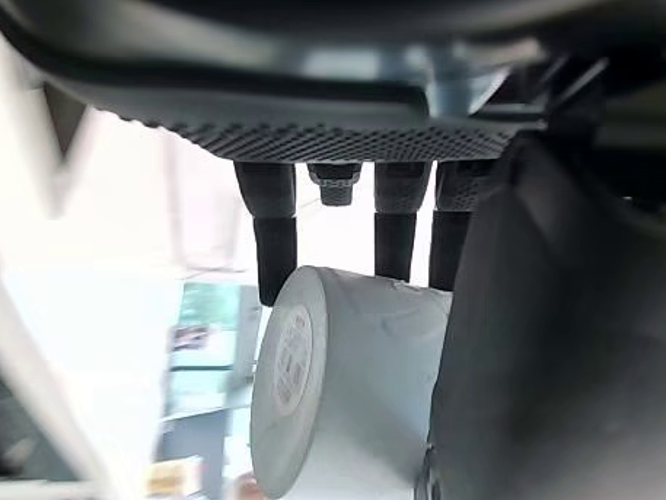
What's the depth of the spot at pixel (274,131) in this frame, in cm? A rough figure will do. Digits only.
7
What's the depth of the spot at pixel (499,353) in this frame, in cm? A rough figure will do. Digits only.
5
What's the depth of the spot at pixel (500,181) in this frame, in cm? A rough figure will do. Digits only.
5
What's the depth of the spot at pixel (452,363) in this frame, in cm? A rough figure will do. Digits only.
6
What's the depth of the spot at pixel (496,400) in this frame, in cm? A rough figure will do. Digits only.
5
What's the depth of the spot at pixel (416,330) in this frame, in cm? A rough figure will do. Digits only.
10
